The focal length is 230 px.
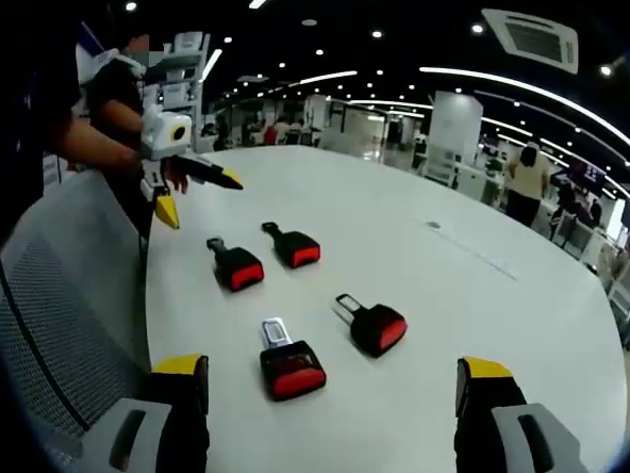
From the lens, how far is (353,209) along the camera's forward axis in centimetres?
55.3

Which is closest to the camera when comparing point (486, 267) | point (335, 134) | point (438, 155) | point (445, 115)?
point (486, 267)

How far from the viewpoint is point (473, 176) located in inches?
91.91

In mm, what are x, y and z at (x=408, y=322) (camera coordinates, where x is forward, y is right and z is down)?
(245, 113, 104)

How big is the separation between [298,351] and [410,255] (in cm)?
28.0

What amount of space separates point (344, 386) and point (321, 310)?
0.101 metres

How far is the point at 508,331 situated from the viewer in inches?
8.41

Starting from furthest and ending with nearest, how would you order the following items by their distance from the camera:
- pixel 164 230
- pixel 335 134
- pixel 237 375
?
pixel 335 134 → pixel 164 230 → pixel 237 375

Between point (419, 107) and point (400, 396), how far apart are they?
595.7 cm

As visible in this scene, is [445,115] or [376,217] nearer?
[376,217]

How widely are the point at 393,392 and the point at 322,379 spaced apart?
70 millimetres

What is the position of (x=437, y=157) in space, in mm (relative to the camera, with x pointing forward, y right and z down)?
(3196, 2018, -1351)

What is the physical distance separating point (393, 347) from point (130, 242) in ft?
1.517

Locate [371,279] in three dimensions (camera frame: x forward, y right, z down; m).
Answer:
(0.317, 0.083, 0.062)

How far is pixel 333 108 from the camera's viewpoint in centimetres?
481.0

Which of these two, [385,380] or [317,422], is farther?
[385,380]

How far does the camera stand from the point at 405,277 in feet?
1.062

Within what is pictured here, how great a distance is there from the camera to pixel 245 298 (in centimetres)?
26.8

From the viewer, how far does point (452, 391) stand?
156 millimetres

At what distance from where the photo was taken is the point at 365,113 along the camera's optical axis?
4.764 metres

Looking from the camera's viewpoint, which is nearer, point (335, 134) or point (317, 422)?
point (317, 422)

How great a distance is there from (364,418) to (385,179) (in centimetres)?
88.2

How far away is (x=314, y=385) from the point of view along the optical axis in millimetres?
164
